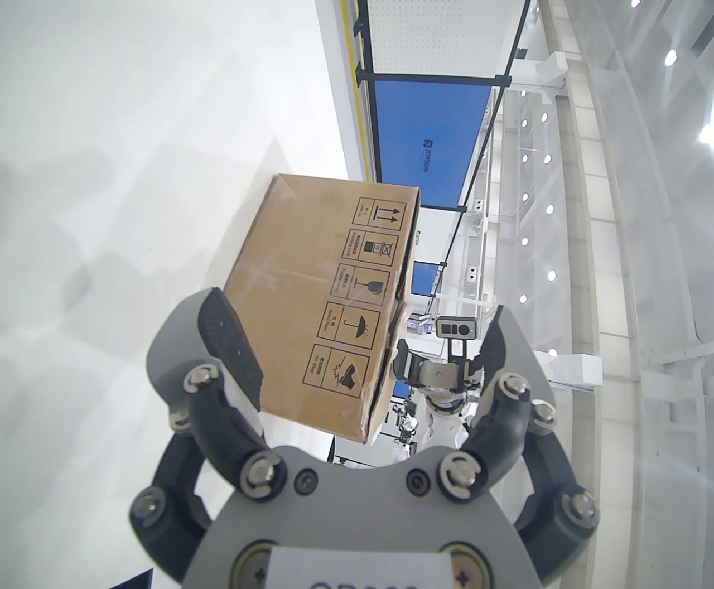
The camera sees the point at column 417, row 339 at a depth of 6.04 m.
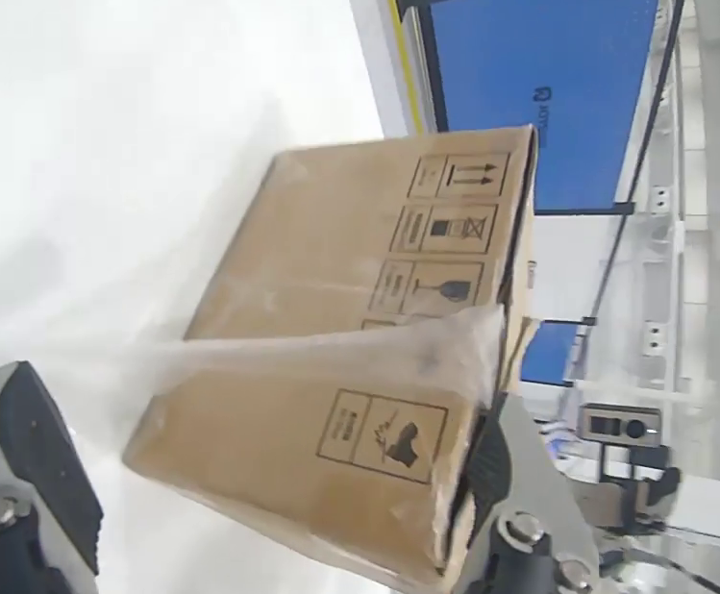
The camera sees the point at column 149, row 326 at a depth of 0.23 m.
